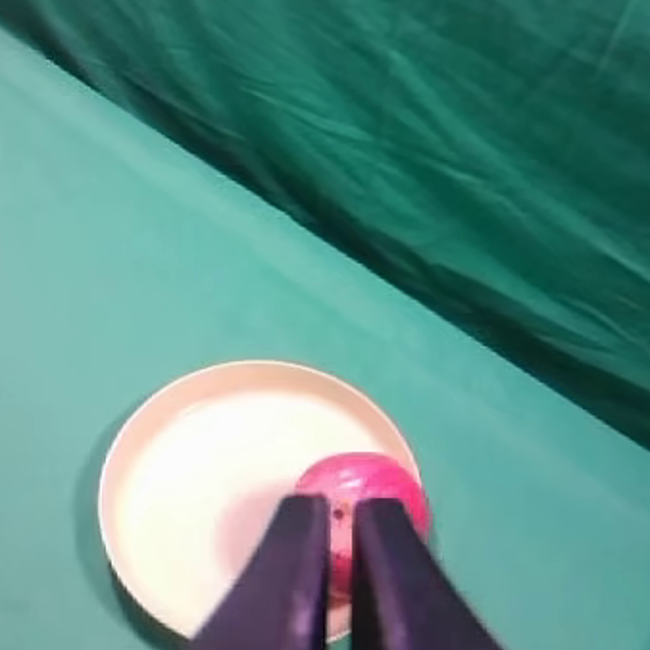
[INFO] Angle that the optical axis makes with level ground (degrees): 51
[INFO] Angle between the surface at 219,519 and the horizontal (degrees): 1
